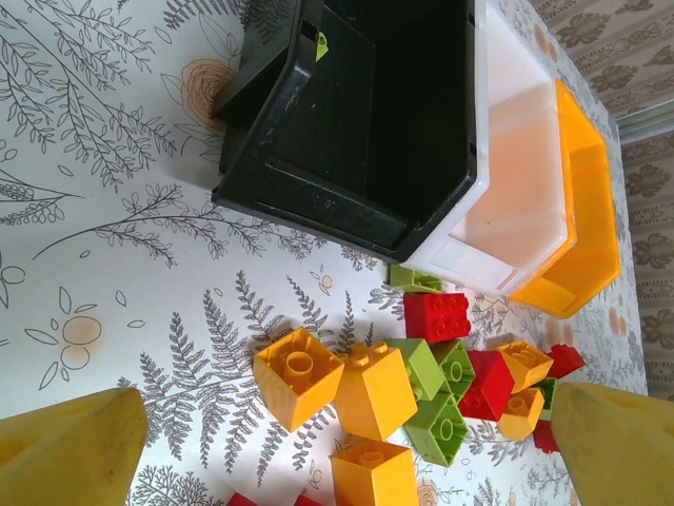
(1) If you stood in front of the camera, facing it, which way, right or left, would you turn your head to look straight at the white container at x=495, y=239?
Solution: left
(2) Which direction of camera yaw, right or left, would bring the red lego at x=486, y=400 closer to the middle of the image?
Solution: right
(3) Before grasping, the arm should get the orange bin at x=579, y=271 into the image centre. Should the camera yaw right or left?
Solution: right
